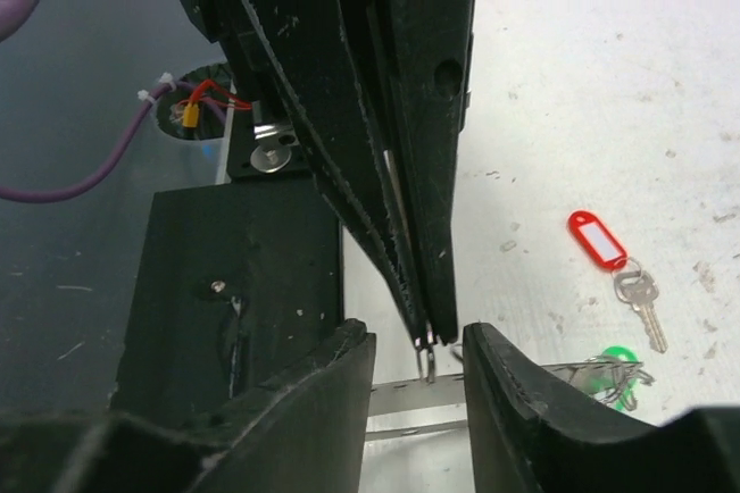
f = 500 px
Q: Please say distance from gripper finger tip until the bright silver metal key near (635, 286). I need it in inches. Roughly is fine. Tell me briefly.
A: The distance separating the bright silver metal key near (635, 286) from the fingertips is 8 inches.
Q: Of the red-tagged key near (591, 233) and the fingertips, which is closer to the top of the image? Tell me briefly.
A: The red-tagged key near (591, 233) is nearer the top of the image than the fingertips.
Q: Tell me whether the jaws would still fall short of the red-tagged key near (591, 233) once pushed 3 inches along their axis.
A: Yes
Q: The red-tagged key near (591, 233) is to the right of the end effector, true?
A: Yes
